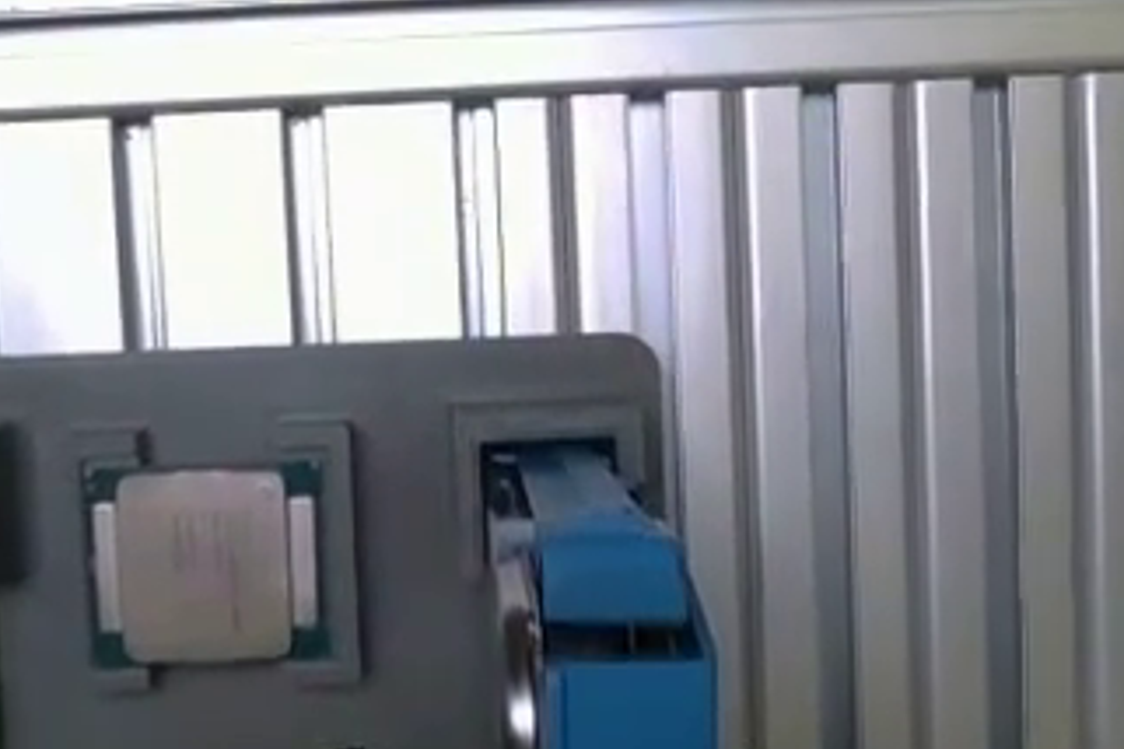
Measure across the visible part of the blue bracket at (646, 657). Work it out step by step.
Actual size ≈ 2.0 cm
Endpoints: (549, 666), (712, 651)
Size in pixels = sqrt((712 - 549)^2 + (666 - 651)^2) = 164 px
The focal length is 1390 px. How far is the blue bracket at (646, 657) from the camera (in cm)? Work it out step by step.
Distance from the camera = focal length * actual size / size in pixels = 1390 * 2.0 / 164 = 17.0 cm
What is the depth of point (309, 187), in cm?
32.3
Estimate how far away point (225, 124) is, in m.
0.321
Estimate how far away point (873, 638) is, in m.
0.325
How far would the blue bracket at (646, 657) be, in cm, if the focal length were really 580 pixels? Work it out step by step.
Distance from the camera = focal length * actual size / size in pixels = 580 * 2.0 / 164 = 7.1 cm
